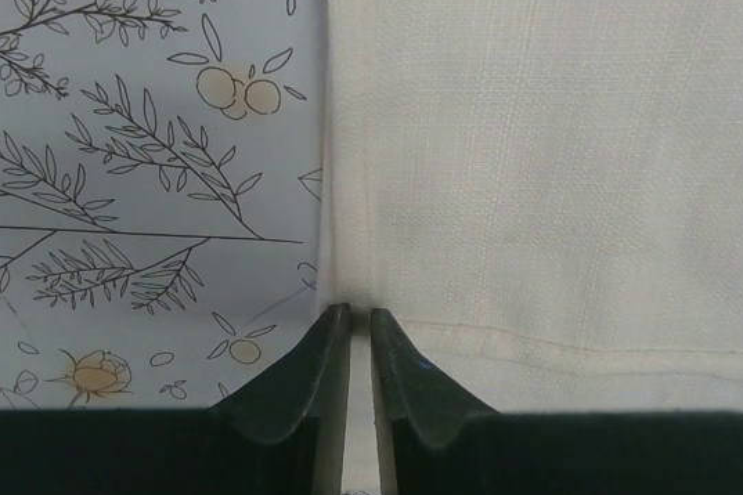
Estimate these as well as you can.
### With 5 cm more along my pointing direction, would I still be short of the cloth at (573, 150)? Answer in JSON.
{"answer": false}

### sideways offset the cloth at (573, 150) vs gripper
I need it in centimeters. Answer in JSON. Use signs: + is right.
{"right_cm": 5.2}

